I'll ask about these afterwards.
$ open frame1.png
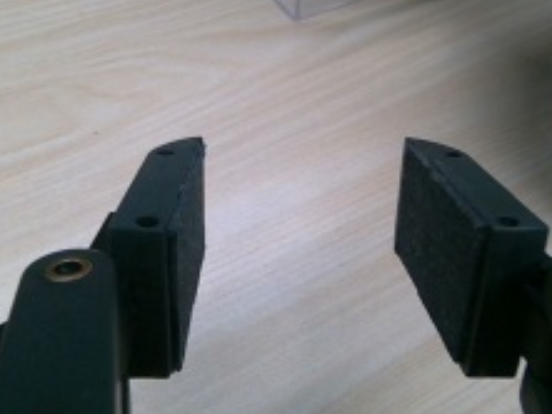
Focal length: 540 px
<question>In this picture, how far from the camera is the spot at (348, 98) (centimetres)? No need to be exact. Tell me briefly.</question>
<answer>Its depth is about 21 centimeters.</answer>
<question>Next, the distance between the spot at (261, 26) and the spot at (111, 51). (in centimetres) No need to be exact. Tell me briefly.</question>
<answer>7 centimeters</answer>
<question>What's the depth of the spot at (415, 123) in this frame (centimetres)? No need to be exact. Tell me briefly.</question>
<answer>Maybe 21 centimeters.</answer>
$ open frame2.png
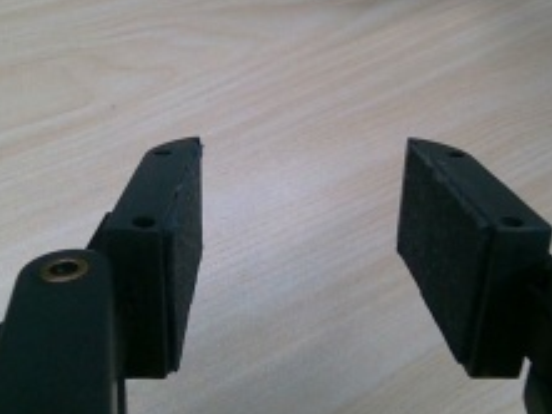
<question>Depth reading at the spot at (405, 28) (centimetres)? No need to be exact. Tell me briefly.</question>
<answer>I'd estimate 22 centimeters.</answer>
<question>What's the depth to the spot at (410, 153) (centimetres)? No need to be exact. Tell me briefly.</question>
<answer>I'd say 11 centimeters.</answer>
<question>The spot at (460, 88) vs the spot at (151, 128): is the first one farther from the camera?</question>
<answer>Yes.</answer>
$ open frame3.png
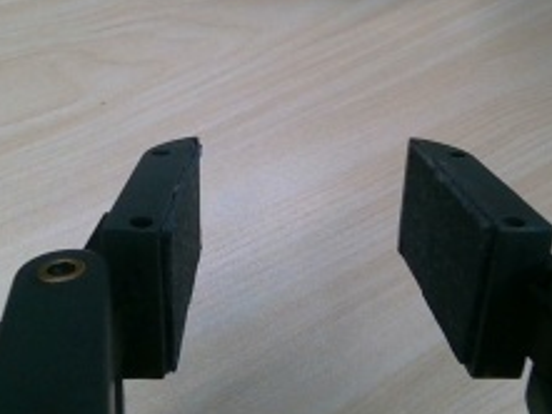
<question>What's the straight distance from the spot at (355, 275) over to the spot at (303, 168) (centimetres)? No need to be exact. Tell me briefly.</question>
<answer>4 centimeters</answer>
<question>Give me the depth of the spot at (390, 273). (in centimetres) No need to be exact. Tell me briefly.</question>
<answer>About 15 centimeters.</answer>
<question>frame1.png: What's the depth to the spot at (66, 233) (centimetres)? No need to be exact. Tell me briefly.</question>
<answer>Roughly 17 centimeters.</answer>
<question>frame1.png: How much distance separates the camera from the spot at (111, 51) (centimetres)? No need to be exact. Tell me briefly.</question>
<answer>Close to 22 centimeters.</answer>
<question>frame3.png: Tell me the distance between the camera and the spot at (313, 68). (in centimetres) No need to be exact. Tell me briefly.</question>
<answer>About 19 centimeters from the camera.</answer>
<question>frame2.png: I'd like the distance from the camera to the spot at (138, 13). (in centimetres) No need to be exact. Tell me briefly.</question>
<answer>Close to 21 centimeters.</answer>
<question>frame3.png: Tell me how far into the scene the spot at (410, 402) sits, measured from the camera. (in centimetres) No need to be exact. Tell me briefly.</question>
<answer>Its depth is about 13 centimeters.</answer>
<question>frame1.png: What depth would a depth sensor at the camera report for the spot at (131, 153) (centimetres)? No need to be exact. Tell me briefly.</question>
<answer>Roughly 19 centimeters.</answer>
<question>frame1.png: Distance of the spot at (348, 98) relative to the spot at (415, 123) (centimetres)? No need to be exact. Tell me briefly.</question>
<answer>approx 3 centimeters</answer>
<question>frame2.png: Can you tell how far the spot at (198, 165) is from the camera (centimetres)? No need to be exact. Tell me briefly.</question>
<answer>Depth: 11 centimeters.</answer>
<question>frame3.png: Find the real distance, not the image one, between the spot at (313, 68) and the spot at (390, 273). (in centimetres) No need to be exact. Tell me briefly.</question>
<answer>Looks like 8 centimeters.</answer>
